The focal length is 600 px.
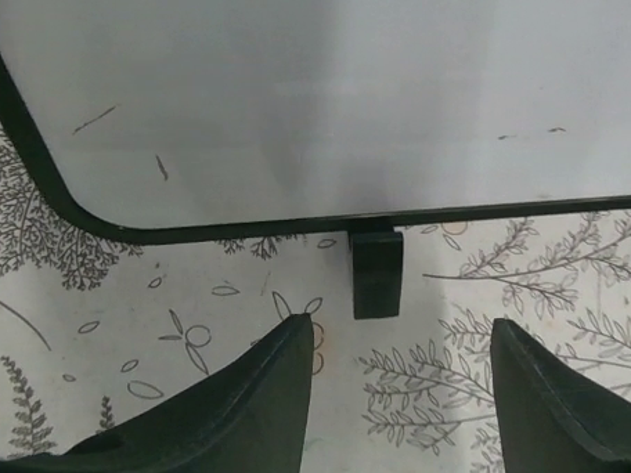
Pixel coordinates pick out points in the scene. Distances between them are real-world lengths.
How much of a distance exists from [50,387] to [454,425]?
11.7 centimetres

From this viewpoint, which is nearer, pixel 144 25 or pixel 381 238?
pixel 144 25

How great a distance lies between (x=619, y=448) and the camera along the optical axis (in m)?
0.066

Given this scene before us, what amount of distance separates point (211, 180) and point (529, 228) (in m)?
0.104

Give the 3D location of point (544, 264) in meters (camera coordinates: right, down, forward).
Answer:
(0.076, 0.009, 0.187)

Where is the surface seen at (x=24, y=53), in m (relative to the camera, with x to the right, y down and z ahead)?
(-0.050, -0.032, 0.114)

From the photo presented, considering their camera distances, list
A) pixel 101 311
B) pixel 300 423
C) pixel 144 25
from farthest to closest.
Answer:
pixel 101 311
pixel 300 423
pixel 144 25

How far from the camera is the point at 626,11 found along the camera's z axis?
0.372 ft

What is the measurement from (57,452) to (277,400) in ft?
0.314

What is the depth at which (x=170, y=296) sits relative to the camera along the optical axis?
0.179 metres

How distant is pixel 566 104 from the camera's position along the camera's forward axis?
13.2 centimetres

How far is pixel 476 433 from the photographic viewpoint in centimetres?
18.1

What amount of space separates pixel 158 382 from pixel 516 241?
0.117 m

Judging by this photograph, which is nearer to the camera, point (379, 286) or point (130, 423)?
point (130, 423)

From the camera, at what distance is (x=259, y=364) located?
0.111m

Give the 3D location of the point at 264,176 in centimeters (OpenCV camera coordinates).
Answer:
(-1.1, -1.4, 14.3)

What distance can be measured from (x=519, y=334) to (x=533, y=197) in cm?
4.9

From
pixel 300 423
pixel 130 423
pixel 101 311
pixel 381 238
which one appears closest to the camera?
pixel 130 423

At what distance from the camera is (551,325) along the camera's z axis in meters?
0.186

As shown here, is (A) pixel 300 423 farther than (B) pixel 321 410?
No

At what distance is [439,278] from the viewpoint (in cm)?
18.4

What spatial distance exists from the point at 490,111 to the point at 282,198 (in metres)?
0.054

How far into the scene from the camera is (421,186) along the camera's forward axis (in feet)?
0.494
